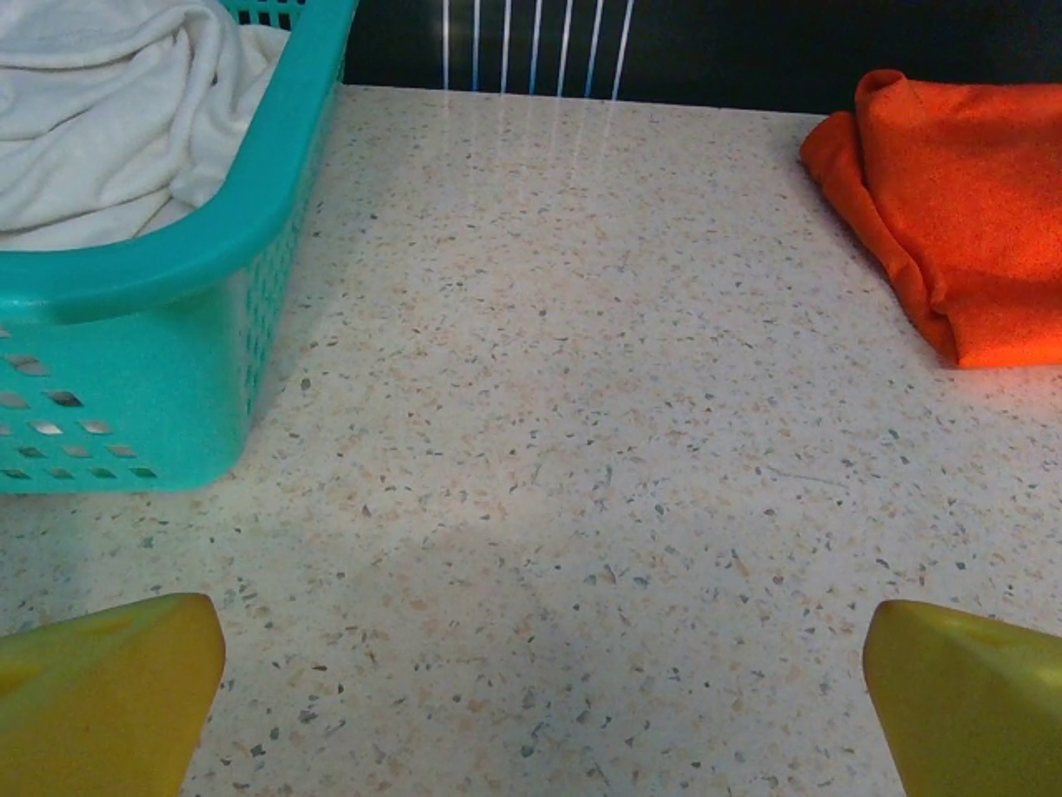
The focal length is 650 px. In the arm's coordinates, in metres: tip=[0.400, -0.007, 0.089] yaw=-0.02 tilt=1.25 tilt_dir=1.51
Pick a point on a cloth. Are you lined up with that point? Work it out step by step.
Cloth: pixel (941, 175)
Going straight down, the gripper lands at: (503, 778)
Offset right in the picture ≈ 0.185 m
Offset up in the picture ≈ 0.238 m
Picture right, in the arm's axes = (cos(yaw), sin(yaw)) = (cos(-0.02), sin(-0.02)) = (1.000, -0.020)
Picture up, in the arm's axes = (-sin(yaw), cos(yaw)) = (0.020, 1.000)
Move = offset right * picture right + offset up * picture up = 0.185 * (1.000, -0.020) + 0.238 * (0.020, 1.000) = (0.190, 0.234) m
Target = tip + move = (0.400, -0.007) + (0.190, 0.234) = (0.590, 0.227) m
Distance to move = sqrt(0.190^2 + 0.234^2) = 0.301 m
Lined up (within 0.02 m)? 0.301 >= 0.02, so no
